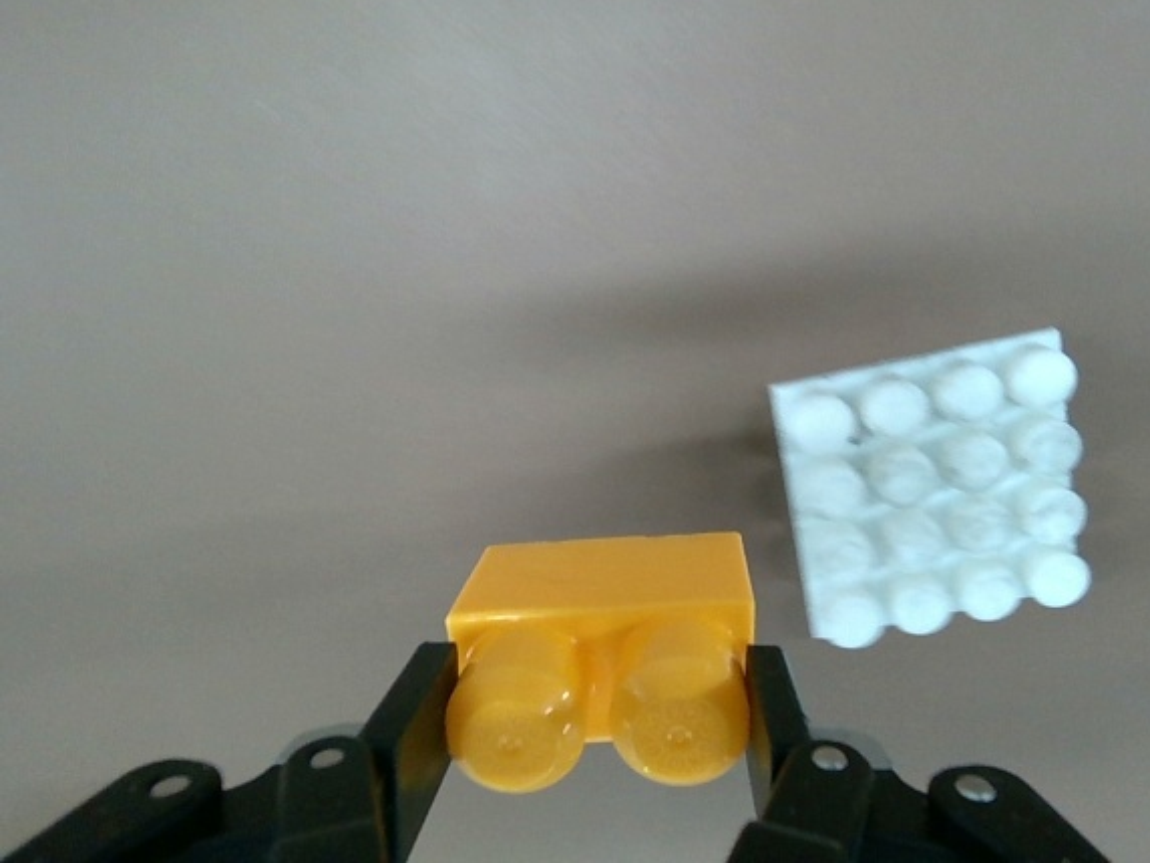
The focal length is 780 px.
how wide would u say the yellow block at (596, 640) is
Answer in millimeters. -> 54 millimeters
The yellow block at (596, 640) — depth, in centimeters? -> 15.5 centimeters
